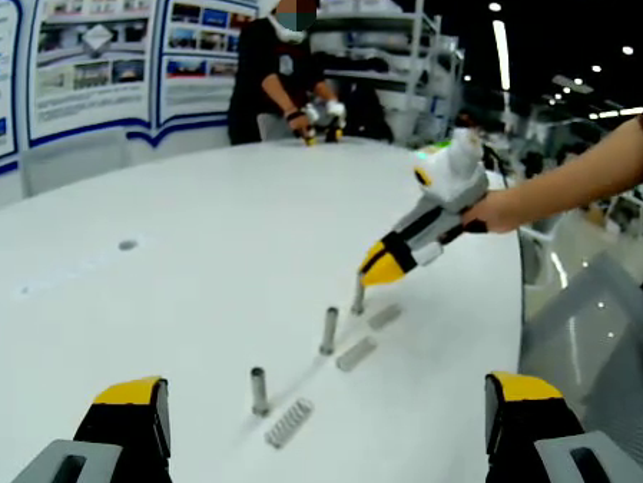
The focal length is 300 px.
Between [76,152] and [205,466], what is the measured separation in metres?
1.025

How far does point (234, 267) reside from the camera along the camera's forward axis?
440mm

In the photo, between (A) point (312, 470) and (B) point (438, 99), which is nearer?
(A) point (312, 470)

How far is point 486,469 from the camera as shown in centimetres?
18.3

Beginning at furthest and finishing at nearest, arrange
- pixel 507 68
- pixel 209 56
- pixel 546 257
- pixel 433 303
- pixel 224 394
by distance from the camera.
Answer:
pixel 507 68 → pixel 209 56 → pixel 546 257 → pixel 433 303 → pixel 224 394

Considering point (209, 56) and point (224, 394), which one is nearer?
point (224, 394)

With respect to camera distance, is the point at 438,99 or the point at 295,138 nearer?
the point at 295,138

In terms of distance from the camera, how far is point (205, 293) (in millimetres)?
378

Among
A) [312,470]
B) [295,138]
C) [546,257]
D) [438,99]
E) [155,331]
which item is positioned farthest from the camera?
[438,99]

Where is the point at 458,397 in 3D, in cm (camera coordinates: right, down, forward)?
(14.1, 16.1, 26.1)

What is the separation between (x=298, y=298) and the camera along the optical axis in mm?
392

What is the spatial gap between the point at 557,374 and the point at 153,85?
252.7 cm

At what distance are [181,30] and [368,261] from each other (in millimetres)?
2417

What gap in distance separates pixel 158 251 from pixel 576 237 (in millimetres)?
3709

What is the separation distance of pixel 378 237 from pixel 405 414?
0.375 metres

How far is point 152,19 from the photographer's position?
1.495m

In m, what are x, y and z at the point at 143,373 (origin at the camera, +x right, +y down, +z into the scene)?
(-0.179, 0.134, 0.249)

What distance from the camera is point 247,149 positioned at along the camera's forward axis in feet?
4.050

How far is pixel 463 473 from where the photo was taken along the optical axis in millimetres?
184

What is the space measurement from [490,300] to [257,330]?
347mm

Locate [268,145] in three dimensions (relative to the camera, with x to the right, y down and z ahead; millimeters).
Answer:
(-248, -449, 1360)

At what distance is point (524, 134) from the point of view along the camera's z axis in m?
3.967

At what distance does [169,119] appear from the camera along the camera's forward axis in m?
2.034
